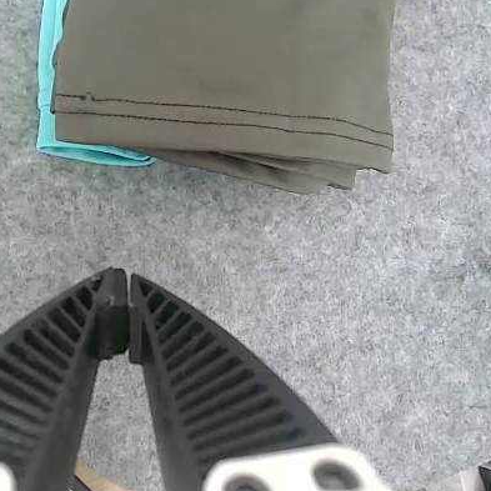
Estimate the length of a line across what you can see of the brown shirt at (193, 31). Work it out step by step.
True span: about 16.0 cm
Edges: (42, 20), (389, 46)
Span in the image = sqrt((389 - 42)^2 + (46 - 20)^2) = 348 px
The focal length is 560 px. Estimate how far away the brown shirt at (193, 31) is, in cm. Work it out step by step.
Depth = focal length * true span / span in the image = 560 * 16.0 / 348 = 25.7 cm
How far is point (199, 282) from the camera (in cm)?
27.2
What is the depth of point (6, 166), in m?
0.25
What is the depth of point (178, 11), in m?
0.23
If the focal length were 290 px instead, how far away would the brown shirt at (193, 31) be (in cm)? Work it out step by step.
Depth = focal length * true span / span in the image = 290 * 16.0 / 348 = 13.3 cm
